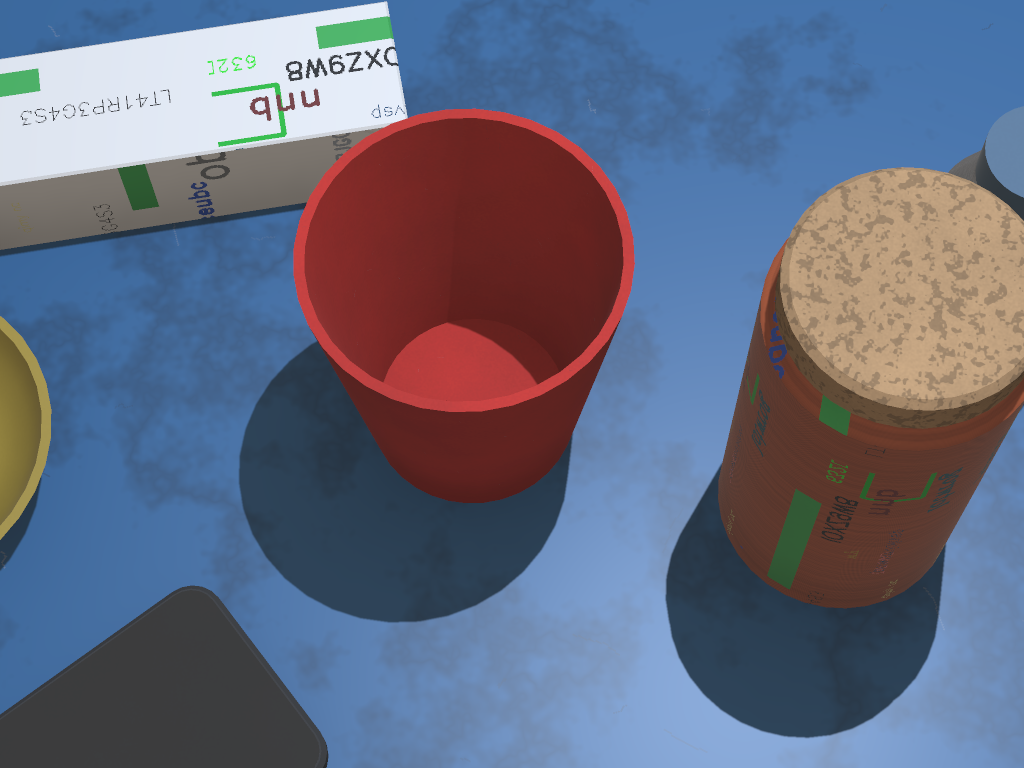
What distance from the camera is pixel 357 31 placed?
2.135 ft

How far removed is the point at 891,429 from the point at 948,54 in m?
0.243

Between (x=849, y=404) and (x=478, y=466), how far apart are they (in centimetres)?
13.4

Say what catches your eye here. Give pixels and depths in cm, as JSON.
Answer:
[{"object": "cup", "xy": [466, 293], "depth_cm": 63.8}]

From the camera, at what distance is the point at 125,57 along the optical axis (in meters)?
0.648

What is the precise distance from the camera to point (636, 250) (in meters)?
0.664

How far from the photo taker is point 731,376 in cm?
64.6

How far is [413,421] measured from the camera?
0.546 m

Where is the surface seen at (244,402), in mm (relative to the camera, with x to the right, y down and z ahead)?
(-84, 6, 643)

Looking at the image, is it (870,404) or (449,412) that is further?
(449,412)

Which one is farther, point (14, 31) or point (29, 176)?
point (14, 31)

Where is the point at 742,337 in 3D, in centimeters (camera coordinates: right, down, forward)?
(7.4, -1.5, 65.1)

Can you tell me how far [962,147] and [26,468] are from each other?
321 mm

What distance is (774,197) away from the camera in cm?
67.2

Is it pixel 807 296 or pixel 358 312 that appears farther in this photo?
pixel 358 312

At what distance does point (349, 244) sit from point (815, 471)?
15.1cm

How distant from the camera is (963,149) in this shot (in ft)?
2.226

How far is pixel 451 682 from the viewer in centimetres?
60.6
